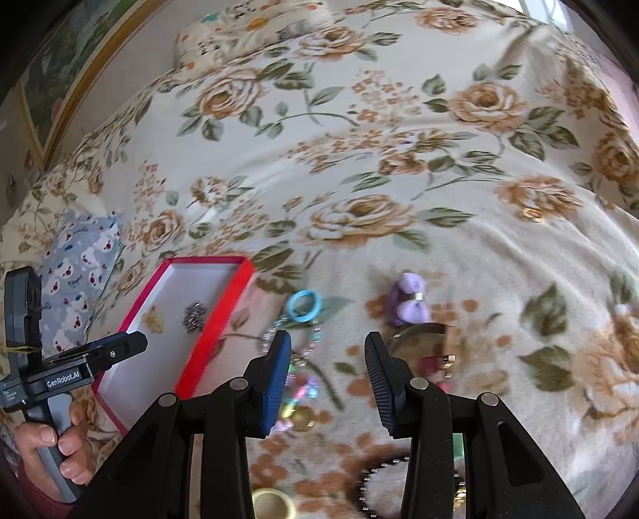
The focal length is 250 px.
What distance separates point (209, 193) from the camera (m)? Roughly 0.529 meters
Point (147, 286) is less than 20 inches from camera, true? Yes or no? Yes
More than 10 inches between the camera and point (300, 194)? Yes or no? Yes
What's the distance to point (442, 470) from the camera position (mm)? Roughly 40 millimeters
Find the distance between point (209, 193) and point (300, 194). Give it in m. Roughly 0.263 meters
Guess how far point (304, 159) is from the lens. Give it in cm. Roughly 49.5 centimeters
